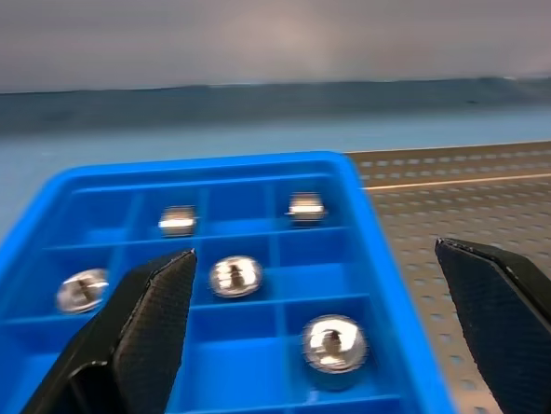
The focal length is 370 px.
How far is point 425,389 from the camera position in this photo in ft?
0.552

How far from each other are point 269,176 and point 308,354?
0.506ft

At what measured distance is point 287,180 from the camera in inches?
12.76

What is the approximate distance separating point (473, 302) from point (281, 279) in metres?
0.204

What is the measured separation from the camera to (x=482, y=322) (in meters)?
0.081

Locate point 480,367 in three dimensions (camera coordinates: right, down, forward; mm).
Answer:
(47, 37, 82)

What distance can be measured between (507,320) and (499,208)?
1.115 ft

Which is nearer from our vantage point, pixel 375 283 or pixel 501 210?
pixel 375 283

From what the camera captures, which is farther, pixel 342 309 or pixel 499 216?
pixel 499 216

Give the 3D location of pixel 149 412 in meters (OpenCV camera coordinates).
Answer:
(-0.024, 0.039, 0.070)

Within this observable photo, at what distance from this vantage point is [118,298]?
0.237ft

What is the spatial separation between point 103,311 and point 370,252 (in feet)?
0.623

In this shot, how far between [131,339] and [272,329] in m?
0.191

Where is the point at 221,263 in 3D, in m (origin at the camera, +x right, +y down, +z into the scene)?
(-0.040, 0.043, 0.280)

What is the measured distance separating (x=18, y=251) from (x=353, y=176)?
0.809 ft

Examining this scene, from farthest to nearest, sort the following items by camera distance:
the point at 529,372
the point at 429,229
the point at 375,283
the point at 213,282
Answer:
the point at 429,229
the point at 213,282
the point at 375,283
the point at 529,372

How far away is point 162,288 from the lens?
0.080 meters

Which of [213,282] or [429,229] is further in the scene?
[429,229]

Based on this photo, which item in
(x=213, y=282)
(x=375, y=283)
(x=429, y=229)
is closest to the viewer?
(x=375, y=283)

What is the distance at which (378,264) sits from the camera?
0.227m

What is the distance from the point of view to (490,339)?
0.077 meters

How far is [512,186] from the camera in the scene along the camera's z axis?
38.9 cm

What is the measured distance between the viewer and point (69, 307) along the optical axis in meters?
0.247
